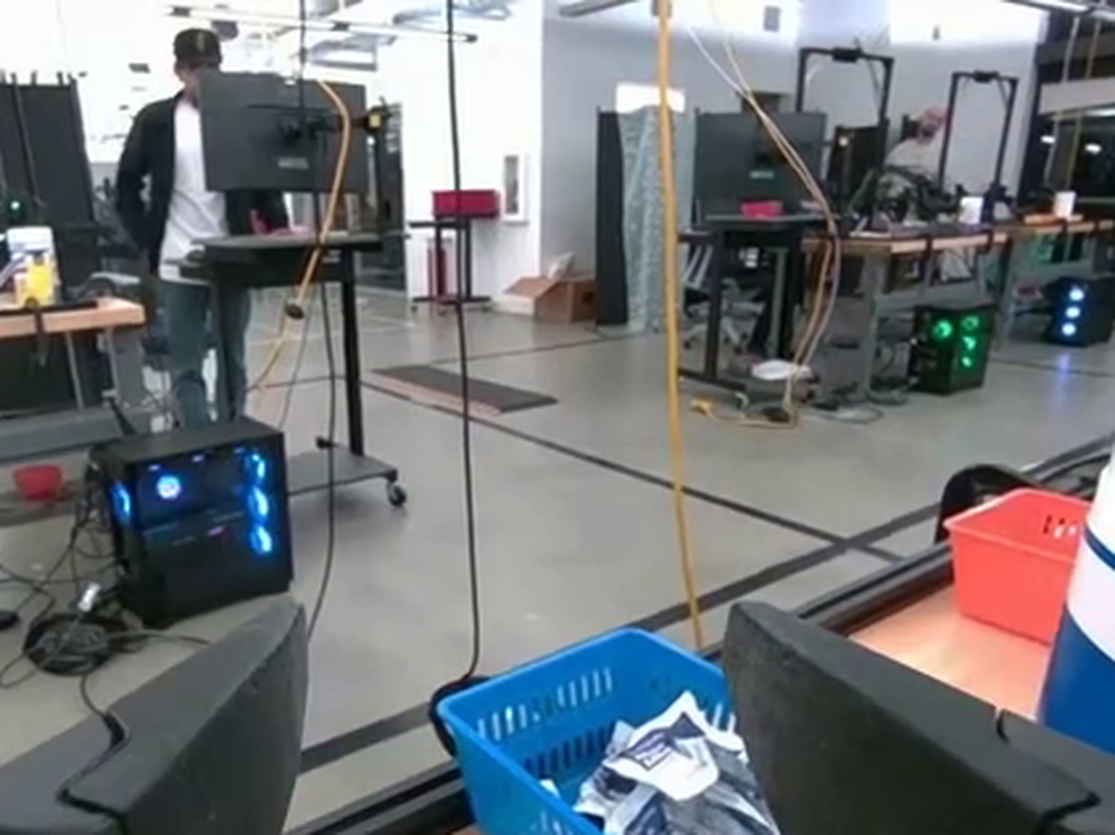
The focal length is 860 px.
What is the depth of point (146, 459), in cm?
211.5
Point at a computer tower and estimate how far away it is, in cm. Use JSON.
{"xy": [196, 478], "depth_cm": 217.7}
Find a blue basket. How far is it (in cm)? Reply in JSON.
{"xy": [528, 723], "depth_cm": 35.0}
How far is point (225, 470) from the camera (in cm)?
220.0
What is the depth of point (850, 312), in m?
3.601
